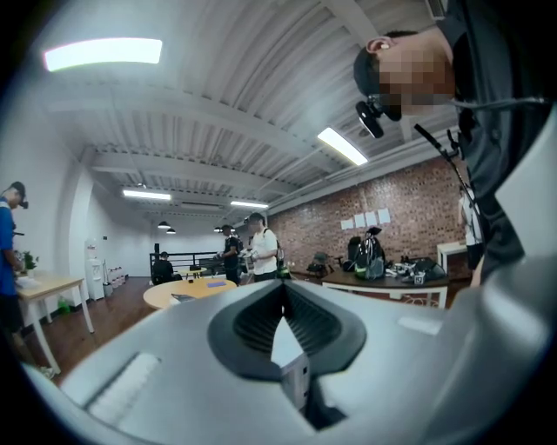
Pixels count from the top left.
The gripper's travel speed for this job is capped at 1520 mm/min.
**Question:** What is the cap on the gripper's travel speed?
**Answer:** The gripper's travel speed is capped at 1520 mm/min.

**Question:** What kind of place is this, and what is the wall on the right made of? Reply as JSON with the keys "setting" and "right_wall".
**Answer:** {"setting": "large indoor room", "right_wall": "brick"}

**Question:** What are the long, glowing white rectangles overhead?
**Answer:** They are ceiling light fixtures.

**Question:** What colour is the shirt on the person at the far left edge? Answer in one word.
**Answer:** Blue

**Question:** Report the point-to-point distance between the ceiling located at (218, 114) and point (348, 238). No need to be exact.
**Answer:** Around 325 cm

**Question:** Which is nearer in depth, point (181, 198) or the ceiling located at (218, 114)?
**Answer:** The ceiling located at (218, 114)

